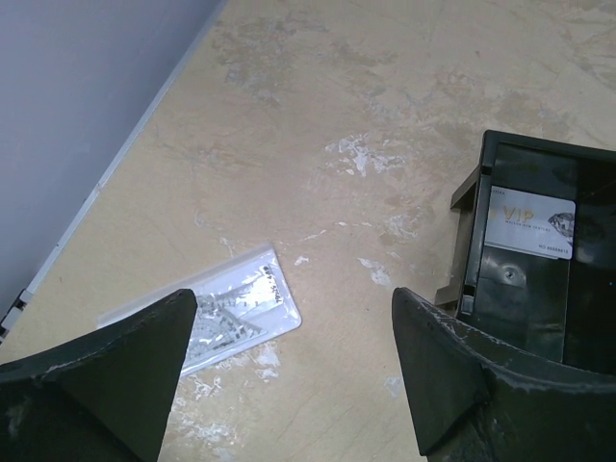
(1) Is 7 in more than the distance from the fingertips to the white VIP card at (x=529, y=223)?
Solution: no
